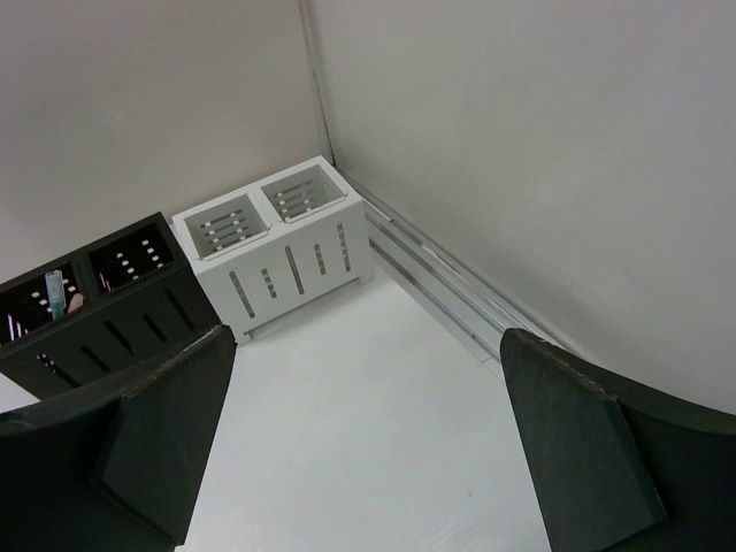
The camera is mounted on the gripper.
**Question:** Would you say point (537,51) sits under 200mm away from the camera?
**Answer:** No.

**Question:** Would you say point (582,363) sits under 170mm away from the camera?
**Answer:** Yes.

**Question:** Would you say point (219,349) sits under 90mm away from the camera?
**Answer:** No.

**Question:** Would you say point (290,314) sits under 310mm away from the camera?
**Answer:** No.

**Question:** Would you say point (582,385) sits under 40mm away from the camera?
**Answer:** No.

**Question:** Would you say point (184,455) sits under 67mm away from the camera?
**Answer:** No.

